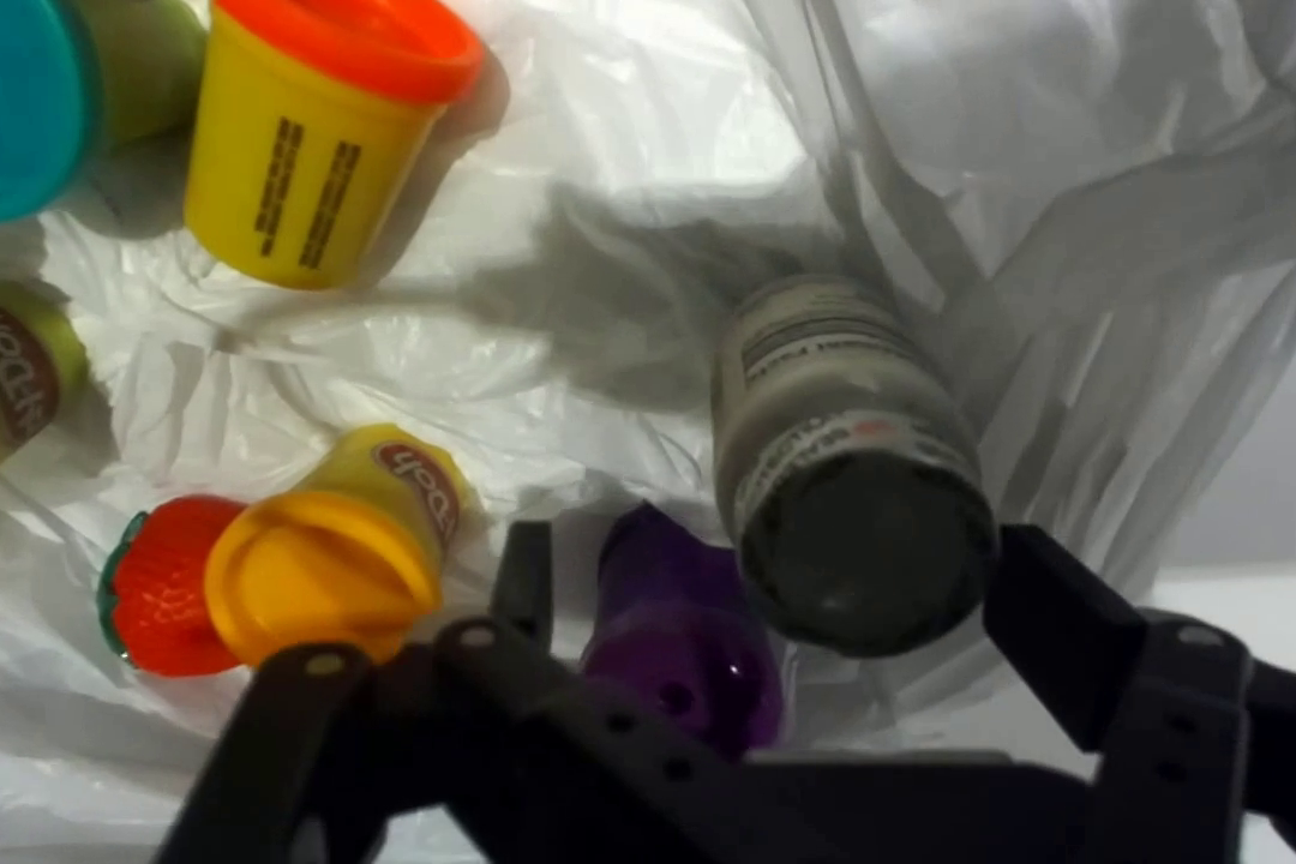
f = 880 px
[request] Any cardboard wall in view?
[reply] nope
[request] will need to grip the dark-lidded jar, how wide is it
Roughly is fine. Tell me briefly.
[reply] About 4 cm, judging by the image.
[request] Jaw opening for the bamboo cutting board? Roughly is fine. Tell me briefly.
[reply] I don't see a bamboo cutting board.
